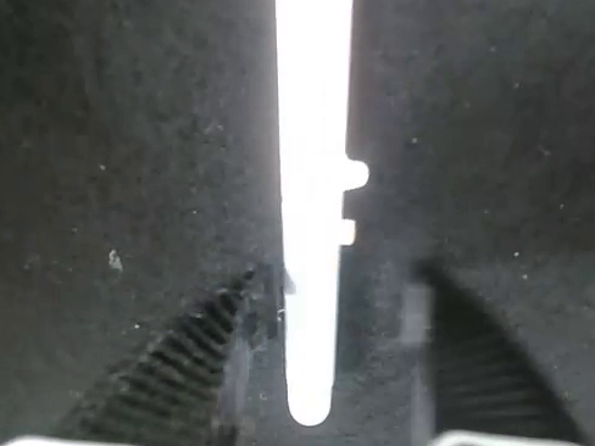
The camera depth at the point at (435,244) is 12.5 cm.
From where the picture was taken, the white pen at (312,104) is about 10.9 cm away.
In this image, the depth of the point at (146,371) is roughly 10.1 cm.
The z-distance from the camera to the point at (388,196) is 12.0 cm.
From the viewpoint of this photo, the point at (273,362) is 16.0 cm away.
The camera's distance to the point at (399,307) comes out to 14.1 cm.
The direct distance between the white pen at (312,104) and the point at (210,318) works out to 4.9 cm.
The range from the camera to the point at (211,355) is 10.6 cm.
